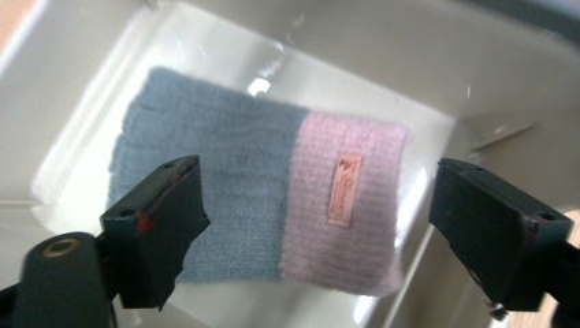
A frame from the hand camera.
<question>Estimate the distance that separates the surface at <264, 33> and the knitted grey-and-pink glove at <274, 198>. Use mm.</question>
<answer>116 millimetres</answer>
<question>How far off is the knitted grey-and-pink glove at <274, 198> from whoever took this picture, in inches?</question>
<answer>I'd say 5.6 inches.</answer>
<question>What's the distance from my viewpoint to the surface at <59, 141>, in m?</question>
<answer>Its depth is about 0.194 metres.</answer>
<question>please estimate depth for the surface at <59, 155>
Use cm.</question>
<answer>Estimated at 19.4 centimetres.</answer>
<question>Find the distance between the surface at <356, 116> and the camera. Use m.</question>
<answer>Close to 0.183 metres.</answer>
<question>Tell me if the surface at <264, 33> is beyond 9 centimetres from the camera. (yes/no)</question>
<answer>yes</answer>
